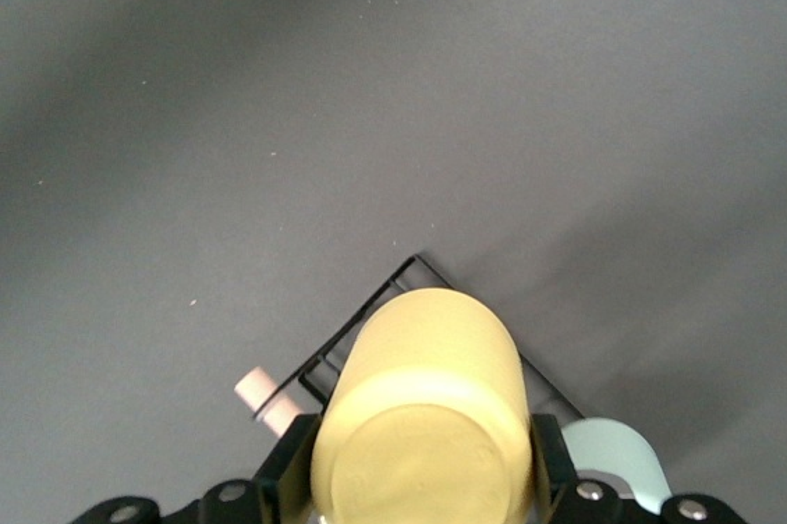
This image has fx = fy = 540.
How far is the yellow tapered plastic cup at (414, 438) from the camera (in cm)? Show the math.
Physical size ≈ 5.4 cm
Edge pixels: (318, 438), (528, 438)
Apparent size = 528 − 318 = 210 px
Depth = focal length × physical size / apparent size = 540 × 5.4 / 210 = 13.9 cm
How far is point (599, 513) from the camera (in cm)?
10.5
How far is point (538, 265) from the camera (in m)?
0.40
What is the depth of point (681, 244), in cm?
38.8
